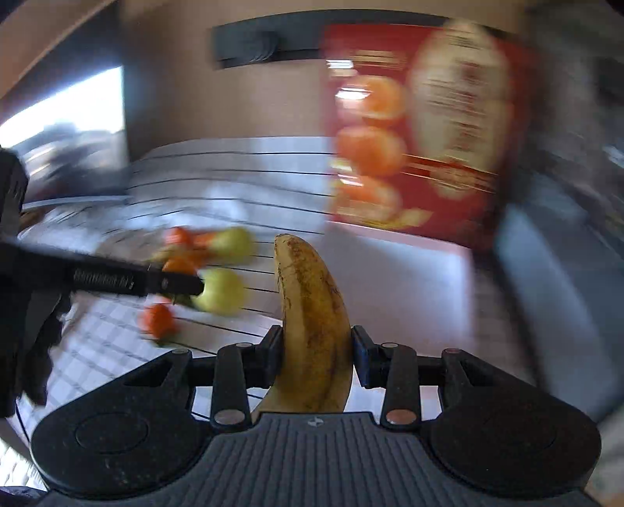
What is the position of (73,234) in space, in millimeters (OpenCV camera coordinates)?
(-514, -55, 454)

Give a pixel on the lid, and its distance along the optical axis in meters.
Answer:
(421, 129), 0.314 meters

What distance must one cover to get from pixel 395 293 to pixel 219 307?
229 mm

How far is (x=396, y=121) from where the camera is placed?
32.1 centimetres

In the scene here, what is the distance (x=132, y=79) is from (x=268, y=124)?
34.3 cm

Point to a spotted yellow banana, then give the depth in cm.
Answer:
[312, 308], 11.8 cm

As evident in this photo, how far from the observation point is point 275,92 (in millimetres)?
427

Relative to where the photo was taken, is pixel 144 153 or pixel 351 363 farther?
pixel 144 153

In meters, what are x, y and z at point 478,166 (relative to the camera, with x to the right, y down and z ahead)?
(0.204, -0.119, 0.311)

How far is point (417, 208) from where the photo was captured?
36.6 centimetres

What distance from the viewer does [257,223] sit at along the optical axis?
48.9 cm

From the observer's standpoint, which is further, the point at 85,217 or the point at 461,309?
the point at 85,217

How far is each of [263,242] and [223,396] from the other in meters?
0.44

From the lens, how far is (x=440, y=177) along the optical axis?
0.33m

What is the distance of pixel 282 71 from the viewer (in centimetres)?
40.3

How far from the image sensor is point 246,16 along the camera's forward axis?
340 millimetres

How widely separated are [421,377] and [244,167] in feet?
1.69

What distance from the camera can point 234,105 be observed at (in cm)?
45.3

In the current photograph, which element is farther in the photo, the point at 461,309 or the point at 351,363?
the point at 461,309
